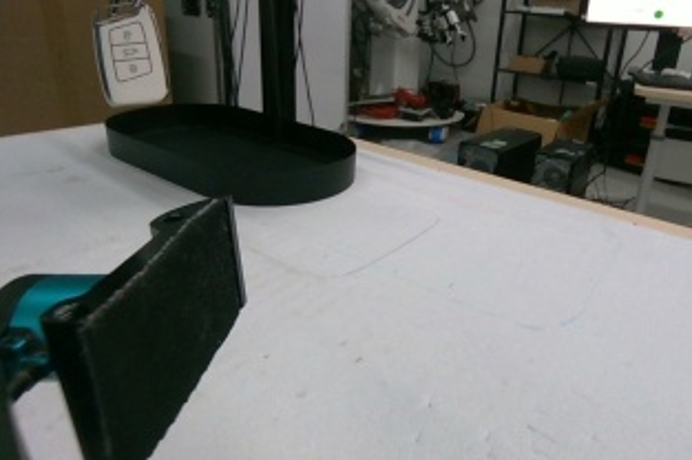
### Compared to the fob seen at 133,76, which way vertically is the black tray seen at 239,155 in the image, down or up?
down

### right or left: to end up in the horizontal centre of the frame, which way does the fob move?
right

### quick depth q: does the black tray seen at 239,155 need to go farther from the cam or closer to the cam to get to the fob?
closer

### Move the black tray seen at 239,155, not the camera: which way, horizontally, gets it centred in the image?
right

